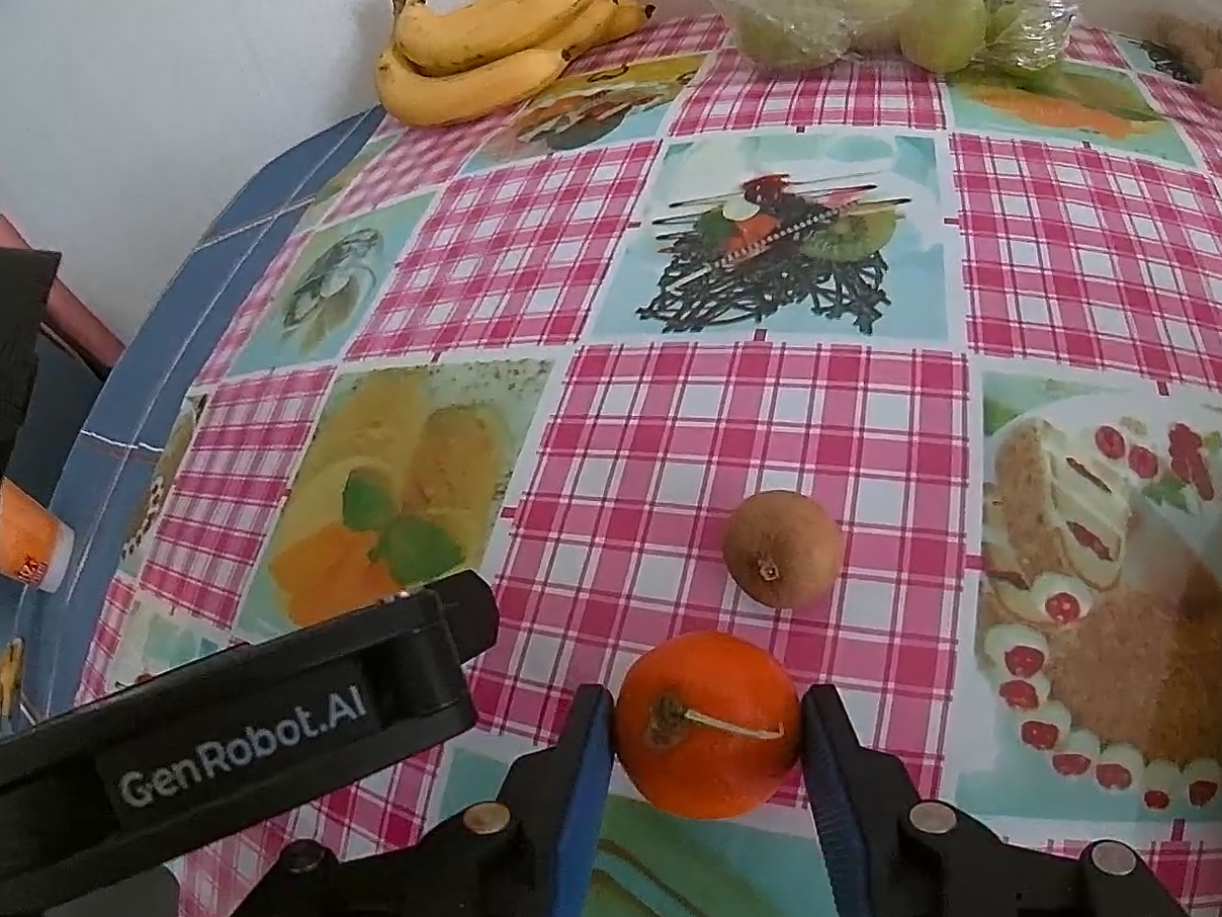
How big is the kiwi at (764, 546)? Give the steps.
Actual span ≈ 2.5 cm
Opposite edges: (724, 539), (840, 560)
Span in pixels = √((840 − 724)² + (560 − 539)²) = 118 px
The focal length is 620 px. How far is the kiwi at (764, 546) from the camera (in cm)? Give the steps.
Distance = focal length × actual span / span in pixels = 620 × 2.5 / 118 = 13.1 cm
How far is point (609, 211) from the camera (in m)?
0.22
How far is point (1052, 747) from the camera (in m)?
0.12
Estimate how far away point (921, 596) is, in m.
0.14
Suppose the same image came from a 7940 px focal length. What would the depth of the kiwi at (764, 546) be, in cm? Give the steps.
Distance = focal length × actual span / span in pixels = 7940 × 2.5 / 118 = 168.2 cm
